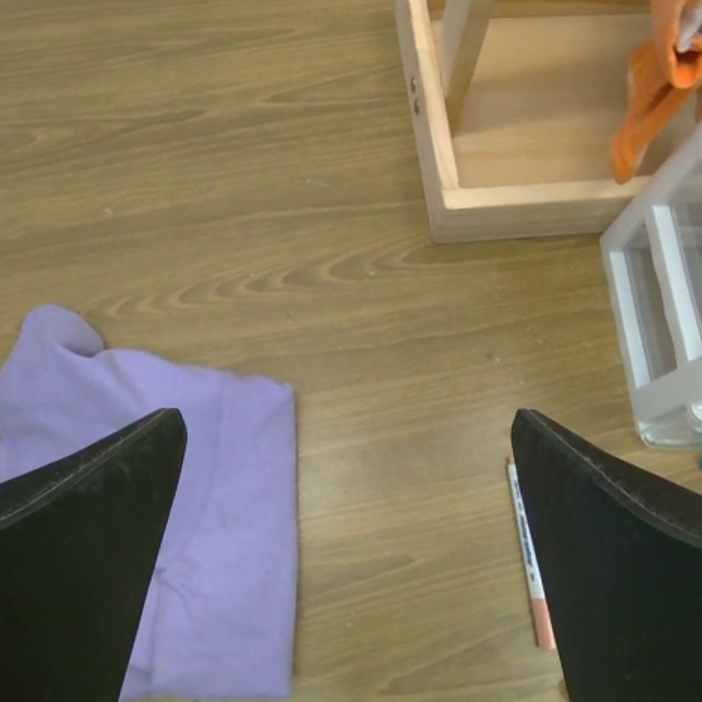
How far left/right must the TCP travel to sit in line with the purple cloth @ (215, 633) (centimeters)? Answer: Left: 8 centimeters.
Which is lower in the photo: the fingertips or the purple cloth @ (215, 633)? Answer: The purple cloth @ (215, 633).
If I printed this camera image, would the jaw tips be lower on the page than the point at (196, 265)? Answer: Yes.
